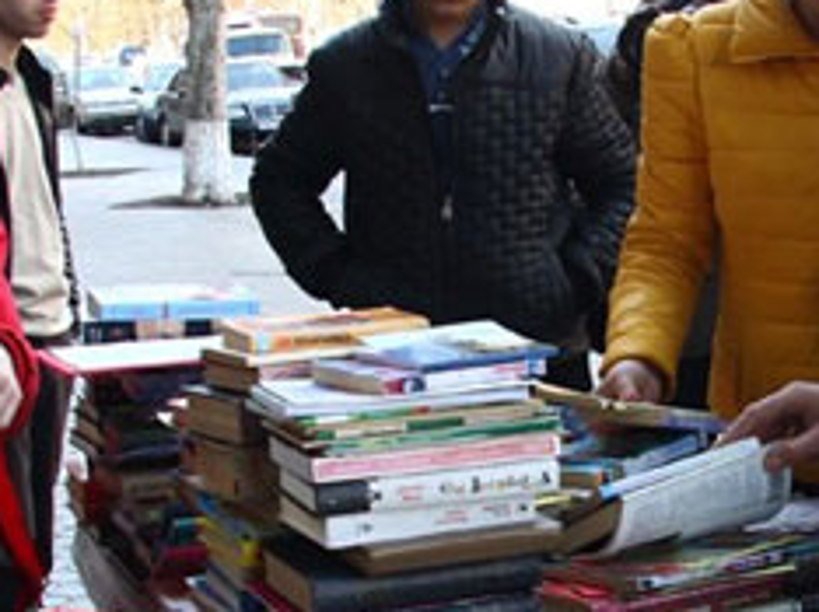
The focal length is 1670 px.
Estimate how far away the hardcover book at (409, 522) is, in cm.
189.6
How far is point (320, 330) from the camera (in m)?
2.266
